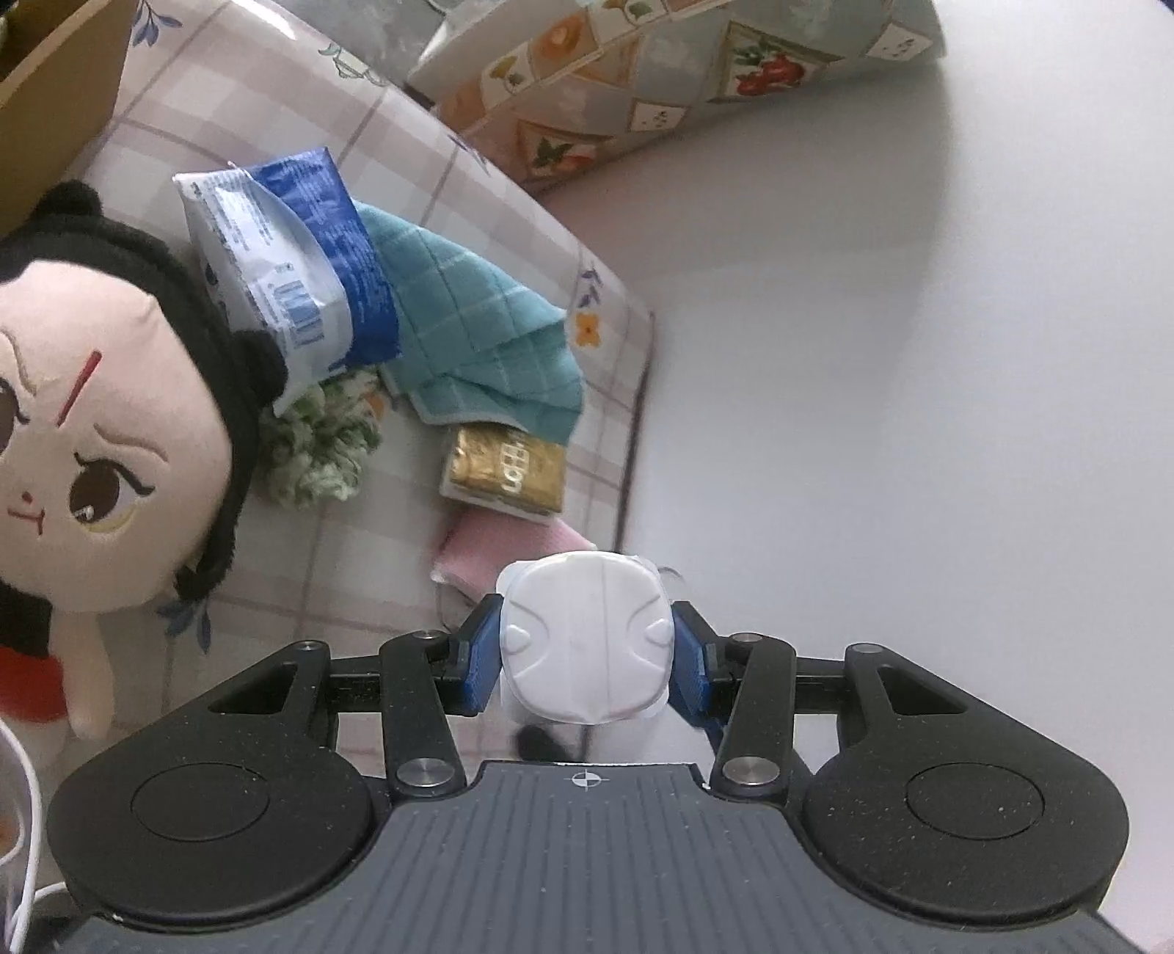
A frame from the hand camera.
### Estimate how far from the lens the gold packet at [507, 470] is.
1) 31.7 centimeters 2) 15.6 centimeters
1)

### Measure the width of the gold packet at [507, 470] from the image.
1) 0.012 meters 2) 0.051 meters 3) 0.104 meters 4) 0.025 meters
2)

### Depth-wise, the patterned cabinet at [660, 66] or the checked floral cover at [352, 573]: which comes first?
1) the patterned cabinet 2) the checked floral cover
2)

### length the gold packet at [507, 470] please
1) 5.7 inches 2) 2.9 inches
2)

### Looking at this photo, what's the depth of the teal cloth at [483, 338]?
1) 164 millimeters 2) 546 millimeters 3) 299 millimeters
3)

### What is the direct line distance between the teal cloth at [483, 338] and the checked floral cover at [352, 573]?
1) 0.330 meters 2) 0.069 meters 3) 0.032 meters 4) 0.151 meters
4)

